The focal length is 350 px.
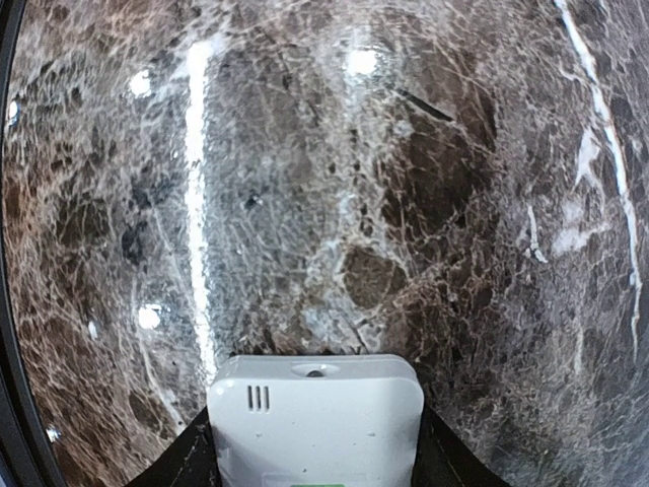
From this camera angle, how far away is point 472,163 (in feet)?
0.287

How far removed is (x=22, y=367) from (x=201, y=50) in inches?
5.21

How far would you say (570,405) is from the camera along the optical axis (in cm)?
9.5

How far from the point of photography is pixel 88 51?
0.278 feet

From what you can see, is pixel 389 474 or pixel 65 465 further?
pixel 65 465

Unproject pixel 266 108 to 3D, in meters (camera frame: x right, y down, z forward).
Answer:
(-0.013, -0.036, 0.087)

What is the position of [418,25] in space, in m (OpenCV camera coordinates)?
(0.030, -0.063, 0.084)

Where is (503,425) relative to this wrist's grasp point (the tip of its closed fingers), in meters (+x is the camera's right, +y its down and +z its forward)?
(0.064, 0.010, 0.002)

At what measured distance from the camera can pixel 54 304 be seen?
9.3 centimetres

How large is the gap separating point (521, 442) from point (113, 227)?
155 millimetres

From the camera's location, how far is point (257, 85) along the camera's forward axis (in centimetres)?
8.6

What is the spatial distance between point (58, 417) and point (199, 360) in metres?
0.074

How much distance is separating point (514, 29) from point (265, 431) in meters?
0.136

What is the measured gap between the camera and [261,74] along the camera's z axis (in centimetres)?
8.6

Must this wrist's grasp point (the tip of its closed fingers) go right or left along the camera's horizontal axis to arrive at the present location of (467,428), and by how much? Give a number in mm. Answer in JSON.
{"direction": "right", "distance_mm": 40}

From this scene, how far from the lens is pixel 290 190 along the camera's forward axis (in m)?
0.089

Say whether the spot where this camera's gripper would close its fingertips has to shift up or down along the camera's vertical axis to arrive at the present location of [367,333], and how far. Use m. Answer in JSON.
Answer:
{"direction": "up", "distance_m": 0.028}

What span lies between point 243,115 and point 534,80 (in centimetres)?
8.8

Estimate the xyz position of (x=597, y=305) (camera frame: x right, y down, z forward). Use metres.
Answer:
(0.098, 0.021, 0.091)

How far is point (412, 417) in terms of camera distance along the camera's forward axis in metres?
0.076

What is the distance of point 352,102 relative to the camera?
8.6cm

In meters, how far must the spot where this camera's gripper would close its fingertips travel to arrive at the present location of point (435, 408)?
0.037
